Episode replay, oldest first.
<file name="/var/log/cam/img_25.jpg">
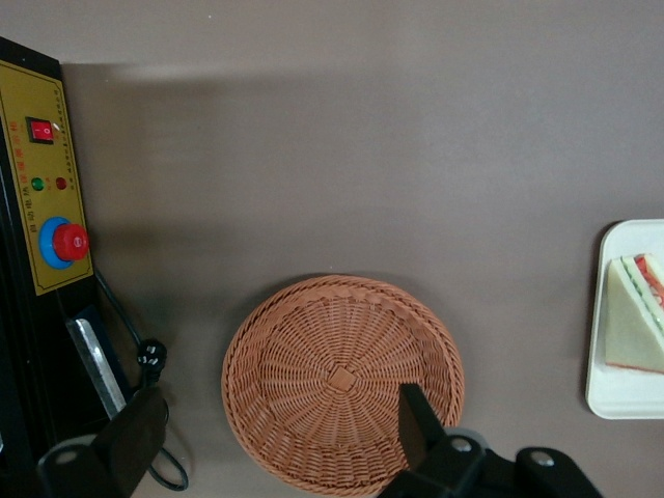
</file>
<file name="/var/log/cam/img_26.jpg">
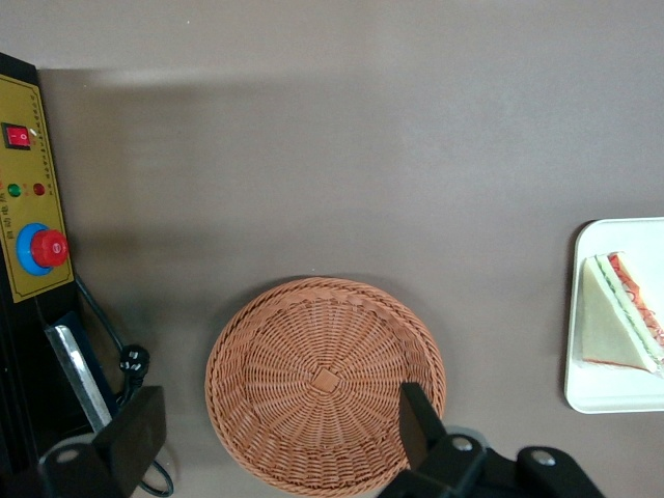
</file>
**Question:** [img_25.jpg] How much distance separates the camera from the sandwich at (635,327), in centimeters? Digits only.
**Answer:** 46.5

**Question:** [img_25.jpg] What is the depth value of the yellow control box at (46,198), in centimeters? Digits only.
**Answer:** 42.7

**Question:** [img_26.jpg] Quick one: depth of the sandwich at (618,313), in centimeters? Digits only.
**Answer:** 46.6

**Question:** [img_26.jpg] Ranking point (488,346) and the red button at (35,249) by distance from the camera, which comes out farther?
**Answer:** point (488,346)

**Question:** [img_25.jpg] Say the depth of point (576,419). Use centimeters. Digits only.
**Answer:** 54.5

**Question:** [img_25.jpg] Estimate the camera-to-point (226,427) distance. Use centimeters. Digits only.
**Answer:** 56.0

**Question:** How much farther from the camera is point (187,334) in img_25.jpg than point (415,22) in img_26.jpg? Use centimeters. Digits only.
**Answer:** 7.1

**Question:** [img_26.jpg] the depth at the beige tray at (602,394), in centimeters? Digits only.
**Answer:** 54.8

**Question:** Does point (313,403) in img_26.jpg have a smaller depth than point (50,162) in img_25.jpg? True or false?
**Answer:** false

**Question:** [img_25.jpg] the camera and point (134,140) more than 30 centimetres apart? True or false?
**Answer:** true

